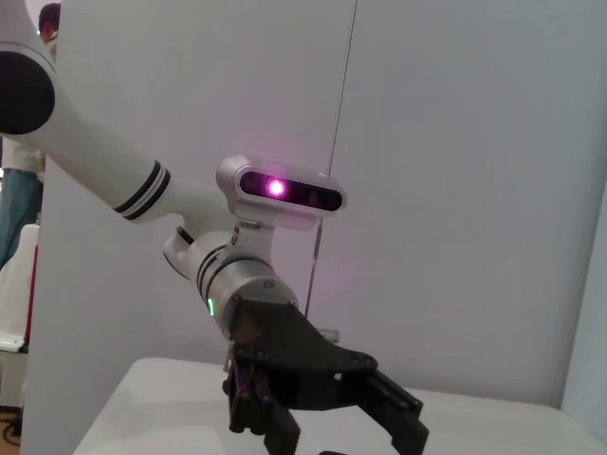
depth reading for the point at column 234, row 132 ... 70 centimeters.
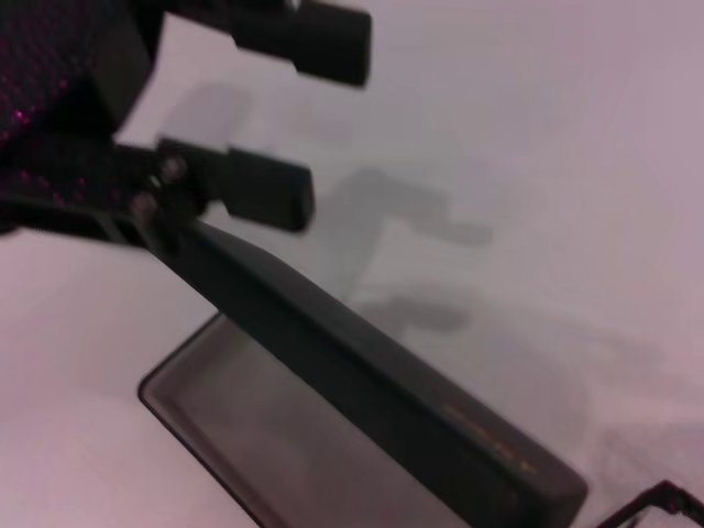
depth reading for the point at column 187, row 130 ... 35 centimeters.
